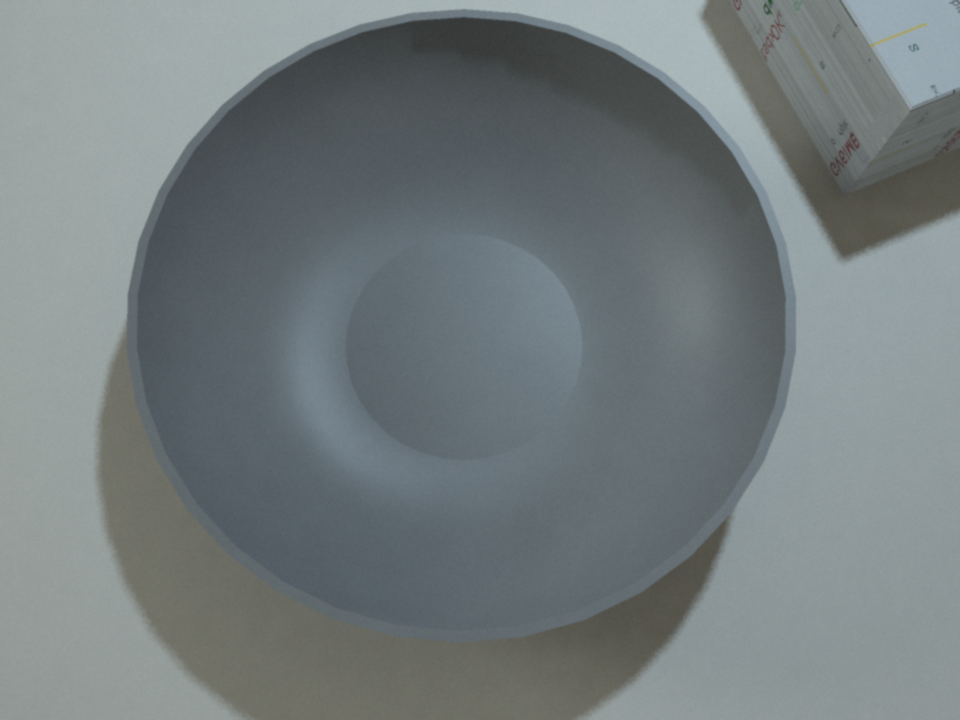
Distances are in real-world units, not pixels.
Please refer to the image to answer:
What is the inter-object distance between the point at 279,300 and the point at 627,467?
0.420ft

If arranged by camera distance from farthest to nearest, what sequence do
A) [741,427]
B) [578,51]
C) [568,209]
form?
[568,209]
[578,51]
[741,427]

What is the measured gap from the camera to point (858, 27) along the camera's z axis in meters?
0.32

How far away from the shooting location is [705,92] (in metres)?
0.38

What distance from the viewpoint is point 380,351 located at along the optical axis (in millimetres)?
342

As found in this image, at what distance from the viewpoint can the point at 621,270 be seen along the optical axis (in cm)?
34.6

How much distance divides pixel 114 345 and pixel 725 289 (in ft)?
0.68

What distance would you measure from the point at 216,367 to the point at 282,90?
0.301 feet

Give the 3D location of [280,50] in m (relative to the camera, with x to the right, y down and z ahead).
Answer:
(-0.075, -0.116, 0.380)

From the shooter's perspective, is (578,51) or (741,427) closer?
(741,427)

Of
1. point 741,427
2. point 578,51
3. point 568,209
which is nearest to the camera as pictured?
point 741,427

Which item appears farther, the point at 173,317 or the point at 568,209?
the point at 568,209

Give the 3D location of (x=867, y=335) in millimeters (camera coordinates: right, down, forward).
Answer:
(133, -8, 348)

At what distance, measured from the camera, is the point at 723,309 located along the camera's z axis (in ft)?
1.06

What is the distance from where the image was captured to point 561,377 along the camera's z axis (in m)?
0.34

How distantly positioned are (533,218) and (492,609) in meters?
0.14

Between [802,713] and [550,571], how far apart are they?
92 millimetres

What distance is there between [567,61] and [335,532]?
0.17 meters

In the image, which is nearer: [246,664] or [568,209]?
[246,664]

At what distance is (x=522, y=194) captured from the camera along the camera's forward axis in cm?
35.5

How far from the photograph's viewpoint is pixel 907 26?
1.030ft

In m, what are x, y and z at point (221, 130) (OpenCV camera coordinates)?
(-0.081, -0.072, 0.317)

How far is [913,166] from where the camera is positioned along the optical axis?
365mm
